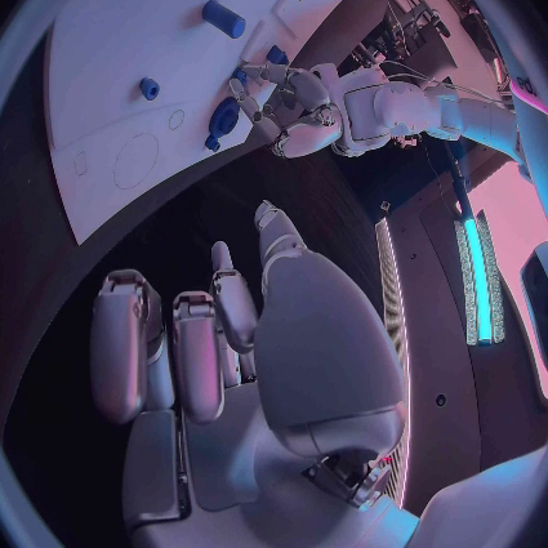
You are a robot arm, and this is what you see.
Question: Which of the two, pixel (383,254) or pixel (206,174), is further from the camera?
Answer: pixel (383,254)

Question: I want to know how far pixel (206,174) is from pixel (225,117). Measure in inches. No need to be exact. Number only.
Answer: 7

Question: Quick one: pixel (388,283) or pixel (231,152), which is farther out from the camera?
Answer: pixel (388,283)

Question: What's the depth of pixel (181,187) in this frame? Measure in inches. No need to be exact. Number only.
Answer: 13

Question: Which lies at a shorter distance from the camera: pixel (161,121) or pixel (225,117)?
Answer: pixel (161,121)

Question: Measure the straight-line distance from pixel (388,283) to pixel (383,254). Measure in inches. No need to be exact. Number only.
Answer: 20

